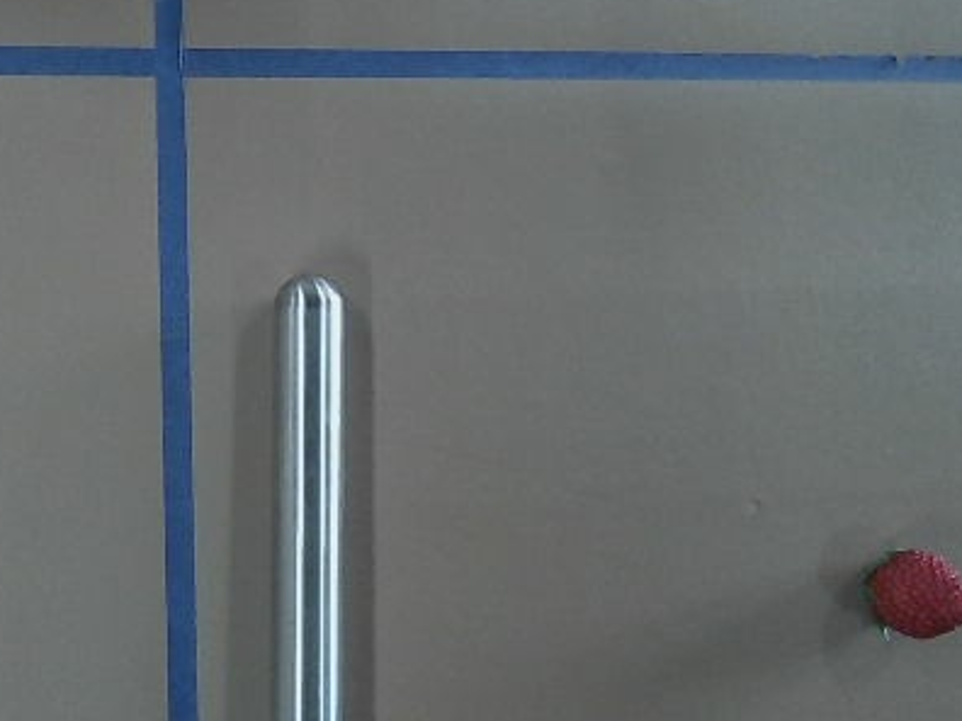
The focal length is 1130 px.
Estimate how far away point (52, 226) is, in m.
0.376
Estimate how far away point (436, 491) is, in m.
0.391
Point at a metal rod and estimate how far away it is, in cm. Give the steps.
Position in the image: (309, 309)
Endpoints: (277, 544), (337, 545)
Size in the image = √((337 − 277)² + (545 − 544)²) = 60 px
Actual size ≈ 2.0 cm
Depth = focal length × actual size ÷ size in the image = 1130 × 2.0 ÷ 60 = 37.7 cm
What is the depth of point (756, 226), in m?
0.406
